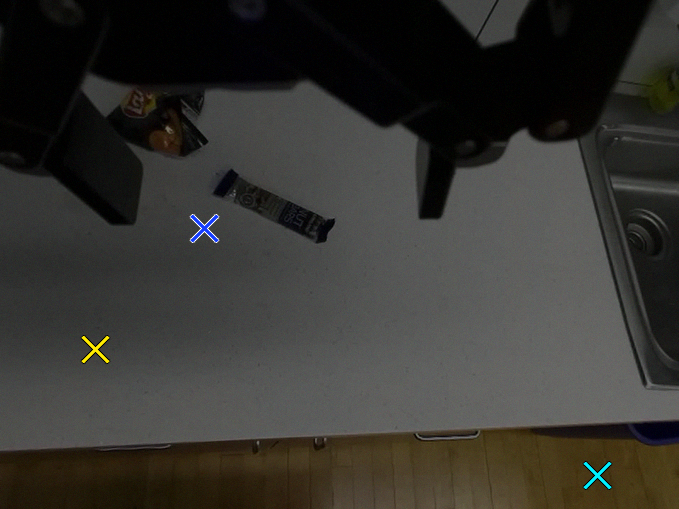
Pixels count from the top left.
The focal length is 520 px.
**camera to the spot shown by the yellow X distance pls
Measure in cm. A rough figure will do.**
62 cm

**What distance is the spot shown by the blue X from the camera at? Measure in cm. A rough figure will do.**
70 cm

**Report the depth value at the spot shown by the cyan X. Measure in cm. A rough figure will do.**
181 cm

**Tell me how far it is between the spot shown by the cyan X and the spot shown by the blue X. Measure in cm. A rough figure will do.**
177 cm

